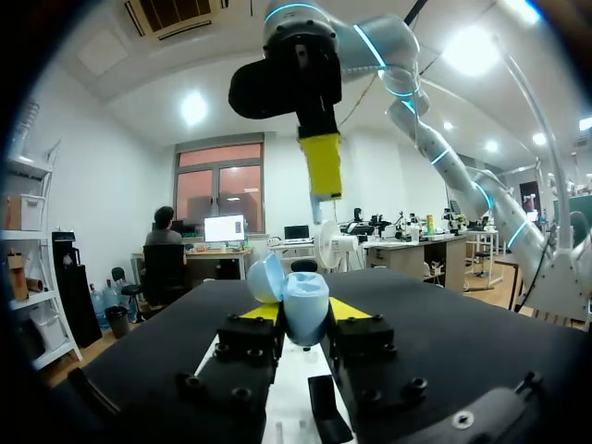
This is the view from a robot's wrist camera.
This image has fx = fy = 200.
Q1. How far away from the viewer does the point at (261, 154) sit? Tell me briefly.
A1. Somewhere near 2.82 m.

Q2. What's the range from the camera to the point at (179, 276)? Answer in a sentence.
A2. It's 1.47 m away.

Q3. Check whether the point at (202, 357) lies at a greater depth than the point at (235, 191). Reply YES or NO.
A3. NO

